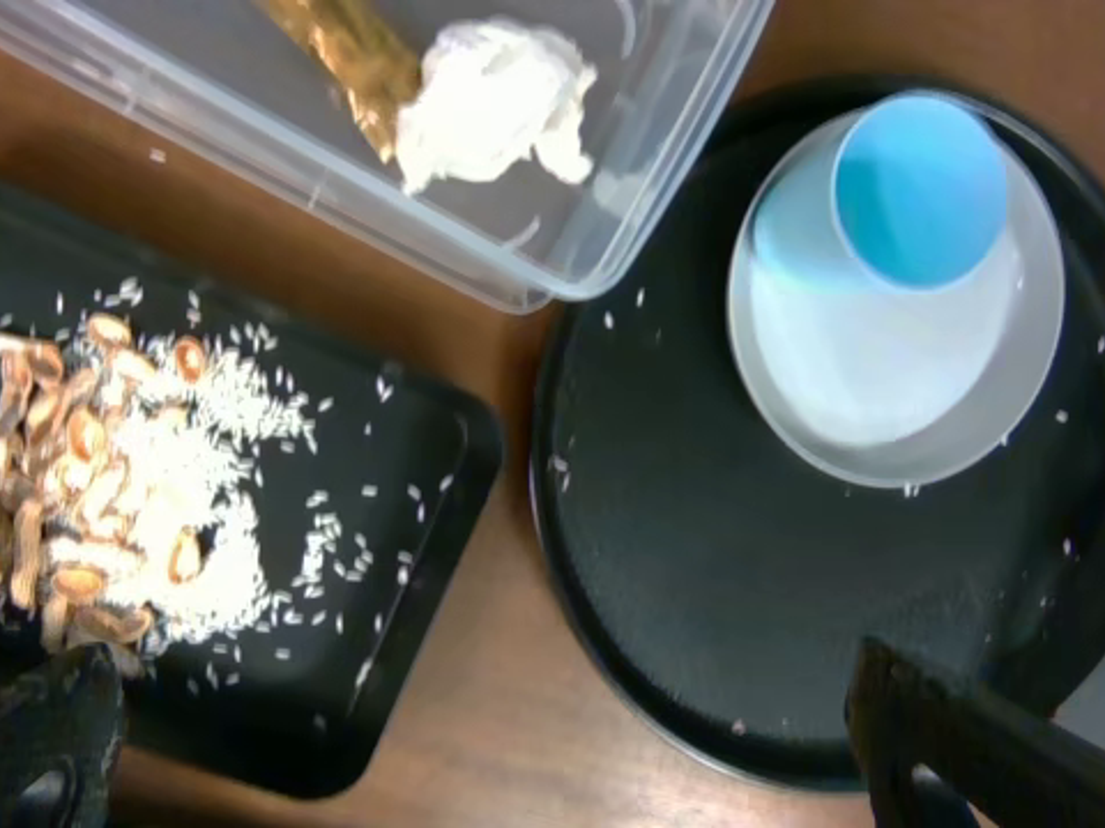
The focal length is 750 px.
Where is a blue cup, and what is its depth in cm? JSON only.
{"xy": [882, 210], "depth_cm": 31.8}
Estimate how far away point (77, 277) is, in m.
0.32
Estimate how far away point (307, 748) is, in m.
0.34
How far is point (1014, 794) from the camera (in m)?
0.07
